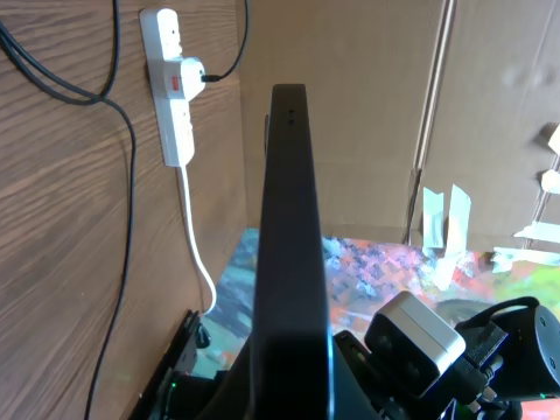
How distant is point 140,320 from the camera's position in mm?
529

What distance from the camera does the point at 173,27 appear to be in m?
0.494

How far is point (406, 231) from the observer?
989mm

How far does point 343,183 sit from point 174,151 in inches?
20.24

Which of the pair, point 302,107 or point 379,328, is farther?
point 379,328

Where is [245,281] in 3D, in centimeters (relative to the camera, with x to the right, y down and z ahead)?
(-10.1, 21.5, 114.2)

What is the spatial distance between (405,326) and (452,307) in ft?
3.348

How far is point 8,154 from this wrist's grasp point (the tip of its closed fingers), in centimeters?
31.3

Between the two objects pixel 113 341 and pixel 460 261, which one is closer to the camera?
pixel 113 341

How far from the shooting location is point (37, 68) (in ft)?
1.061

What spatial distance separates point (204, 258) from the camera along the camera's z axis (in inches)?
29.69

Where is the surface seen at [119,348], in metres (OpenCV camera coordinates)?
(-0.200, 0.173, 0.483)

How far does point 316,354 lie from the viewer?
0.063 metres

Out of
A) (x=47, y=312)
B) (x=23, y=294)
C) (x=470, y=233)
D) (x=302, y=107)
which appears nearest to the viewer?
(x=302, y=107)

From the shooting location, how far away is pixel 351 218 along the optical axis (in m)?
1.000

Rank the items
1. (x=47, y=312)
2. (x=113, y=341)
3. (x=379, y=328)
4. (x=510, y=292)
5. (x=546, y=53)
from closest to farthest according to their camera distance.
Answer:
(x=379, y=328)
(x=47, y=312)
(x=113, y=341)
(x=546, y=53)
(x=510, y=292)

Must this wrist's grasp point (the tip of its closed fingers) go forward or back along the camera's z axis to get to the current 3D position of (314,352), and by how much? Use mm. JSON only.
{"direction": "back", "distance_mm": 33}

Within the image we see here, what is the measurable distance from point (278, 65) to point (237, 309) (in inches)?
28.66

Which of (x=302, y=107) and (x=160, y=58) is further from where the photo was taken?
(x=160, y=58)

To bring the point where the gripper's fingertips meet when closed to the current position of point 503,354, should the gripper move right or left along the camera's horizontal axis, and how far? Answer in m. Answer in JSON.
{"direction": "right", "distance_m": 0.139}

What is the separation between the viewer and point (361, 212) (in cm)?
98.7

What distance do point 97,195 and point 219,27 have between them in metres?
0.468

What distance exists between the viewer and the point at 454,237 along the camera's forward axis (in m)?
0.971

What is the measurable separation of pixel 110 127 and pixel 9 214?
154 millimetres

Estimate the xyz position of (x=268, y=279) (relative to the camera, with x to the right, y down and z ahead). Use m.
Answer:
(-0.002, 0.013, 0.071)

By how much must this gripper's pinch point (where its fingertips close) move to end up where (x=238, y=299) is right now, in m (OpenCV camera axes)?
(-0.128, 0.240, 1.075)

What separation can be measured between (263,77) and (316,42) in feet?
0.473
